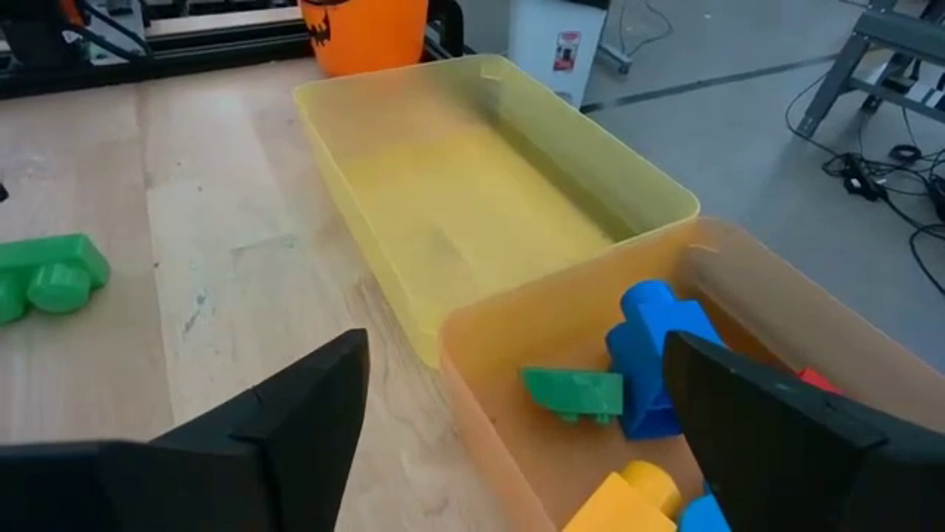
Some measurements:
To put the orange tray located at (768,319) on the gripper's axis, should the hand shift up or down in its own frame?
down
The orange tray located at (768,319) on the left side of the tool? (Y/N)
N
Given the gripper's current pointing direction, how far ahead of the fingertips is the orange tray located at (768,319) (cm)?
14.1cm
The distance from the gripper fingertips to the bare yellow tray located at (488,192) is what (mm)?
290mm
